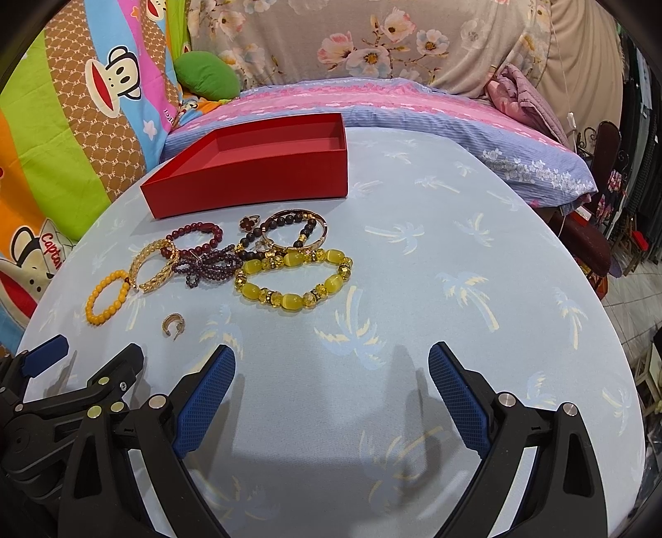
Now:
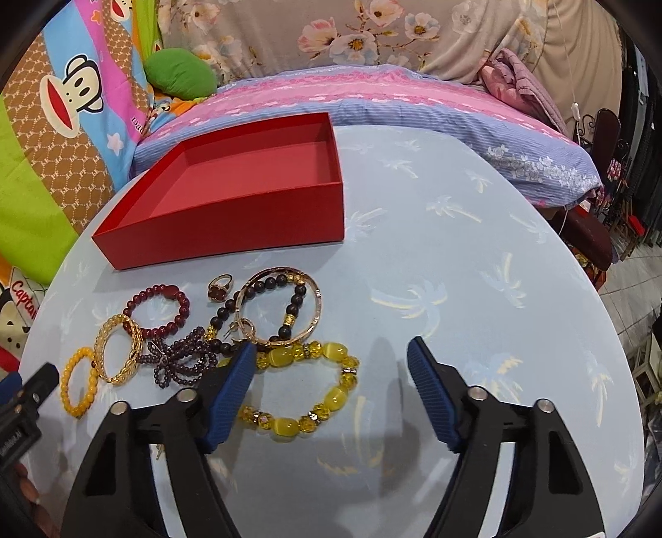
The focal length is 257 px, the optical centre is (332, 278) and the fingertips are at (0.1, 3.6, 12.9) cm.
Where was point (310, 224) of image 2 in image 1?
[321, 182]
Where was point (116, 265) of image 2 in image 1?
[157, 213]
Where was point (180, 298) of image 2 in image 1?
[215, 229]
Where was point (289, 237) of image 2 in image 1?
[304, 192]
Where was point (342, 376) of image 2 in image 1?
[339, 269]
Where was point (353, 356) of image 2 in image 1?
[348, 257]
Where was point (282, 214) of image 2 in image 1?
[301, 172]
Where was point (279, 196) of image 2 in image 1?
[300, 158]
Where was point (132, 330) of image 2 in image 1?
[170, 251]
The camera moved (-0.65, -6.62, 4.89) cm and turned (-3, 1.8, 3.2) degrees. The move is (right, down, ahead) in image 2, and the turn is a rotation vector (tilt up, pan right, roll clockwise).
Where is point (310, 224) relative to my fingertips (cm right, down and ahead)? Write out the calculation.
In image 1: (321, 182)
Lens distortion: too large to triangulate
Estimated depth ≈ 18.1 cm
Right of the camera = (x - centre x) · depth / focal length = (310 - 332) · 18.1 / 257 = -1.5 cm
Down from the camera = (y - centre y) · depth / focal length = (224 - 278) · 18.1 / 257 = -3.8 cm
Offset = (right, down, depth) - fingertips = (-1.5, -3.8, 18.1) - (0.1, 3.6, 12.9) = (-1.6, -7.4, 5.2) cm
If I closed now, would that point be between the fingertips? no
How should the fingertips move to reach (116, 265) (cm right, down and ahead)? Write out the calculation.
In image 1: (157, 213)
Lens distortion: too large to triangulate
Estimated depth ≈ 19.1 cm
Right of the camera ≈ -21.8 cm
Down from the camera ≈ -1.4 cm
Offset = (right, down, depth) - fingertips = (-21.8, -1.4, 19.1) - (0.1, 3.6, 12.9) = (-21.9, -5.0, 6.2) cm
If I closed now, would that point be between the fingertips? no
